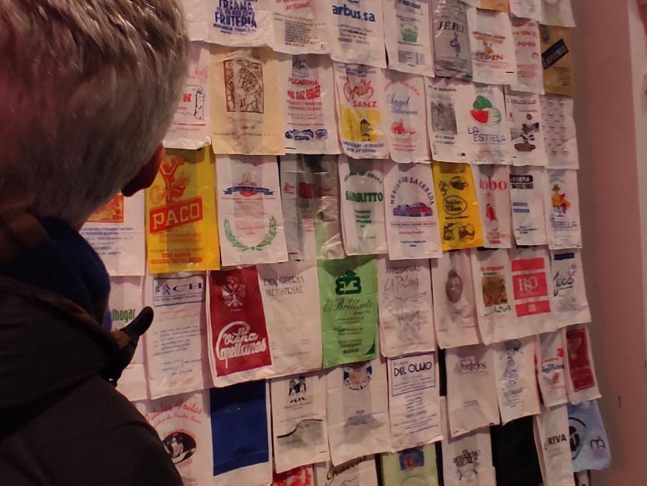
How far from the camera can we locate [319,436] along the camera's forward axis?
1.55 meters

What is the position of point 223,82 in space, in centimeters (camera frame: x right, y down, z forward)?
(-23, -37, 139)

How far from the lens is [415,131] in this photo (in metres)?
1.73

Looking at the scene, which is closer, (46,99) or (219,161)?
(46,99)

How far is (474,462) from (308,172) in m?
0.99

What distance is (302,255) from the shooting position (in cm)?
153

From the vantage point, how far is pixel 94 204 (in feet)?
1.99

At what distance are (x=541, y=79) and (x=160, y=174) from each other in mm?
1359

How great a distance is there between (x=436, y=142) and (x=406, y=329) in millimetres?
535

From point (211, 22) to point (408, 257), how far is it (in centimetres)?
80

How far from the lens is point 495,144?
1.91m

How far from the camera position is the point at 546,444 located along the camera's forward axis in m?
2.05

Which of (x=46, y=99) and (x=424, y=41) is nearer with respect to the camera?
(x=46, y=99)

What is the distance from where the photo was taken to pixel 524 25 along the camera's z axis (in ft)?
6.60

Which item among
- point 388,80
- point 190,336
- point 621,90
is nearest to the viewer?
point 190,336

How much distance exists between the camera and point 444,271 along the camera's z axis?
181 centimetres

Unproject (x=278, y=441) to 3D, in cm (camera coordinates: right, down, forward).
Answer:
(-11, 46, 150)

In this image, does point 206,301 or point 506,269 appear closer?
point 206,301

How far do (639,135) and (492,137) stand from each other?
0.58 meters

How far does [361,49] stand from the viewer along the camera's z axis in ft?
5.26

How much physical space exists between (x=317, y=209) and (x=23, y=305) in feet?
3.68

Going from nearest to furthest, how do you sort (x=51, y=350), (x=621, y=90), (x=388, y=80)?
(x=51, y=350)
(x=388, y=80)
(x=621, y=90)

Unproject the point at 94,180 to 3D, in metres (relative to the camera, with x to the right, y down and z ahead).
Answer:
(-0.22, -0.06, 0.58)
